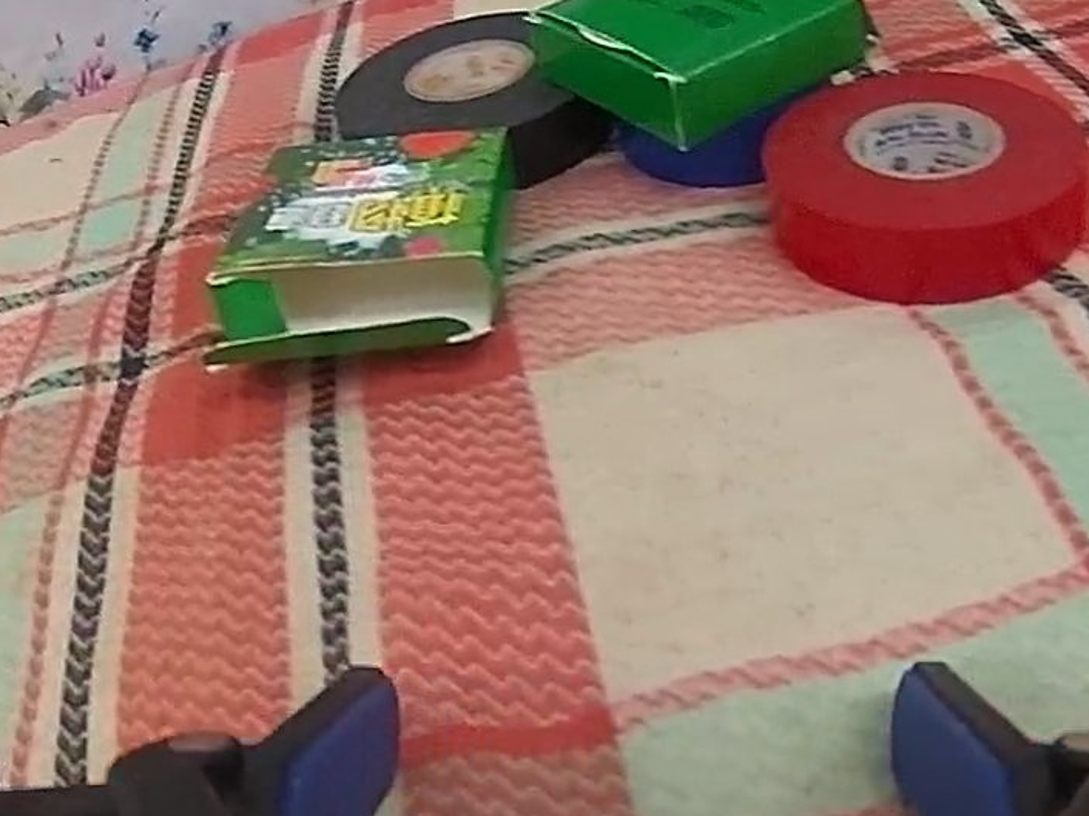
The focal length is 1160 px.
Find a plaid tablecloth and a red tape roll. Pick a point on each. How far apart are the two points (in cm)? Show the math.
Plaid tablecloth: at (747, 417), depth ≈ 20.1 cm
Red tape roll: at (927, 188), depth ≈ 22.0 cm
Offset across the image ≈ 5.9 cm
Depth offset = 22.0 − 20.1 = 1.9 cm
Total distance = √(offset across the image² + depth offset²) = √(5.9² + 1.9²) = 6.2 cm
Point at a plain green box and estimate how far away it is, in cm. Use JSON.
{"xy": [704, 39], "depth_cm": 24.5}
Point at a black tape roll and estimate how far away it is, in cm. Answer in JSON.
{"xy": [465, 93], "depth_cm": 28.2}
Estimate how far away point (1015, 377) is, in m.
0.199
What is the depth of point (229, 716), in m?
0.167
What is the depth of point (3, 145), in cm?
36.7
